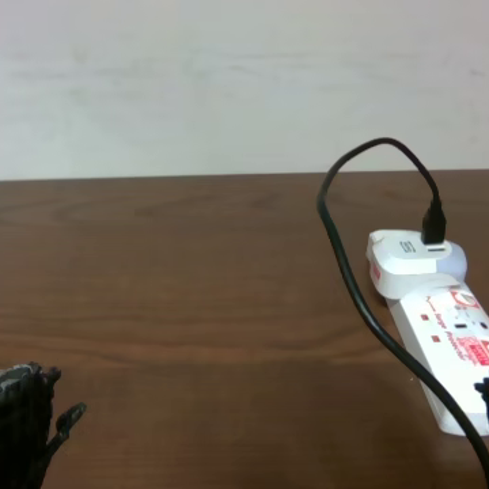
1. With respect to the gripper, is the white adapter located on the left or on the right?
right
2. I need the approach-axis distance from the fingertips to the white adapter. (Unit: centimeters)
around 17.2 cm
